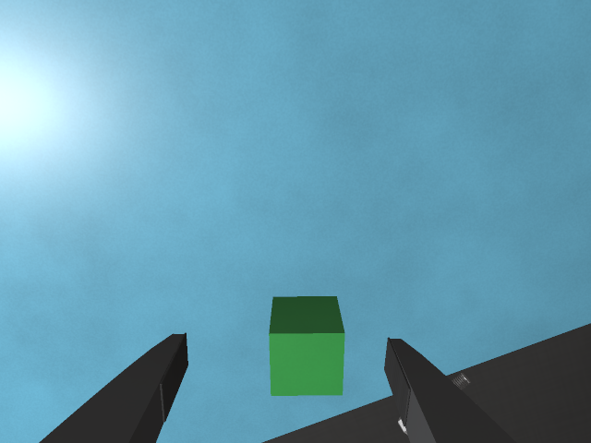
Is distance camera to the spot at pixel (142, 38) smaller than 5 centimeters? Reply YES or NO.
NO

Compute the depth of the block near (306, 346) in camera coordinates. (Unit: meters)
0.127 meters

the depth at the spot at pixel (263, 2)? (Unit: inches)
4.7 inches

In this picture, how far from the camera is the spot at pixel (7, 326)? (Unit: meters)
0.153 meters

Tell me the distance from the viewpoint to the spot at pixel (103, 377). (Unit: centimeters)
16.1 centimeters

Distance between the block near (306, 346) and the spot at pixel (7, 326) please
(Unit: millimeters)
122 millimeters

